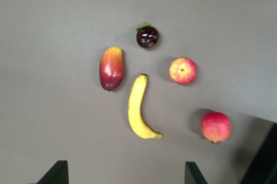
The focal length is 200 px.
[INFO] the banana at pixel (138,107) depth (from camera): 55 centimeters
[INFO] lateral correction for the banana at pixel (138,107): Right
